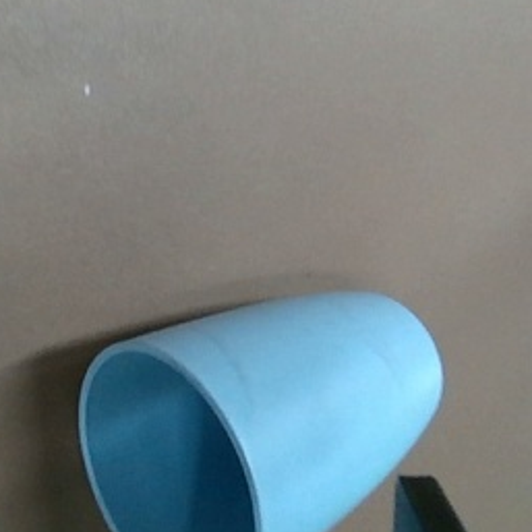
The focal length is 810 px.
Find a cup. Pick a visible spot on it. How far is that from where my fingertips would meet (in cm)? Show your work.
Where the fingertips would meet: pixel (159, 519), depth ≈ 16.4 cm
Cup: pixel (266, 439), depth ≈ 19.6 cm
Forward = object depth - fingertip depth = 19.6 - 16.4 = 3.2 cm
Right of the fingertips ≈ 2.4 cm
Down from the fingertips ≈ -0.8 cm
Straight-line distance = √(forward² + right² + down²) = √(3.2² + 2.4² + (-0.8)²) = 4.1 cm
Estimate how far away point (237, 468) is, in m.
0.252
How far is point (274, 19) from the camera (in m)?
0.276
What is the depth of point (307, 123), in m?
0.288
